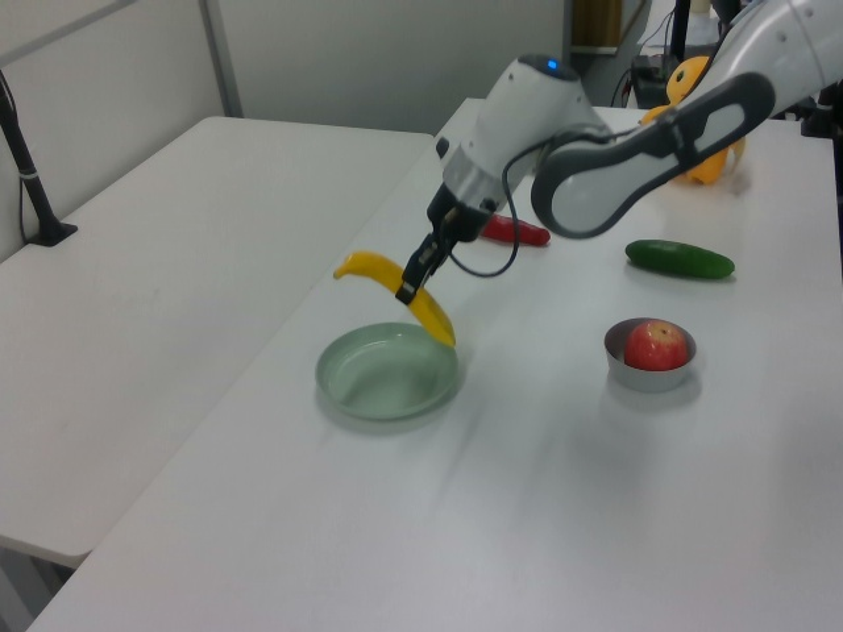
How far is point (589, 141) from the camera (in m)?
0.875
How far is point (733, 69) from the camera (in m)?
0.802
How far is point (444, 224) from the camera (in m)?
0.985
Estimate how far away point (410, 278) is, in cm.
102.9
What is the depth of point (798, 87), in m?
0.815
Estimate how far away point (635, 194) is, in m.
0.844
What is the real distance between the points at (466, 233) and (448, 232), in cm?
2.3
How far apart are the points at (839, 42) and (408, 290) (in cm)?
55.6
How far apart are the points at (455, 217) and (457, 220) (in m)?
0.005
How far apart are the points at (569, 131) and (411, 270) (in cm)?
25.6
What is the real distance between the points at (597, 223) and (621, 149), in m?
0.080
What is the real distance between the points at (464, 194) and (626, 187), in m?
0.199
